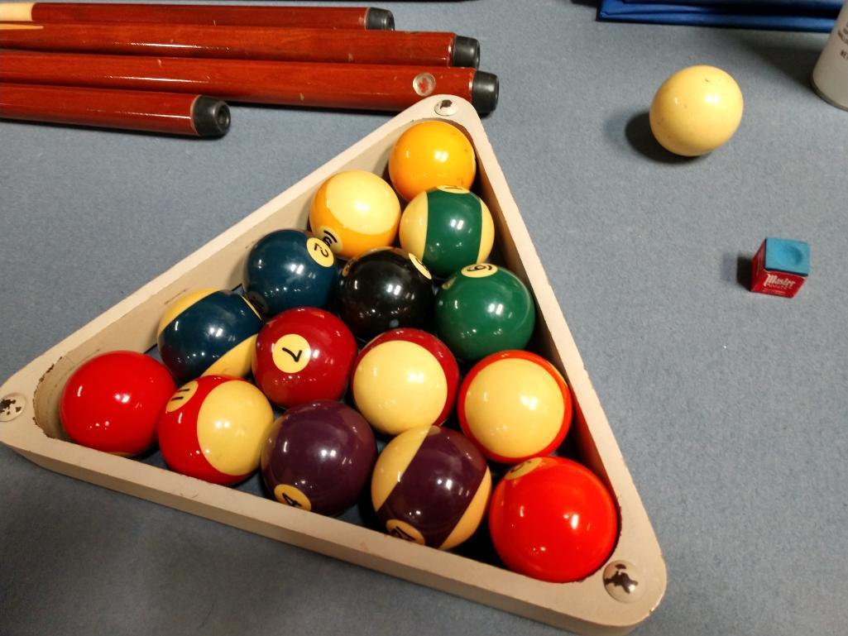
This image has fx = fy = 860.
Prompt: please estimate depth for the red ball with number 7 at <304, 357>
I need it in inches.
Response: 17.7 in.

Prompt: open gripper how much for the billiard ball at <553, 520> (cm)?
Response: 5.7 cm.

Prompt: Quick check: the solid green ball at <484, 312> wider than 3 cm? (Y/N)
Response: Y.

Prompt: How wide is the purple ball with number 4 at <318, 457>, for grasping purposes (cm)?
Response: 5.6 cm.

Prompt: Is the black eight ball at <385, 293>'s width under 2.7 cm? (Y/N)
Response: N.

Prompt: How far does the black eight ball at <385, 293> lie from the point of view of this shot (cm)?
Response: 46.7 cm.

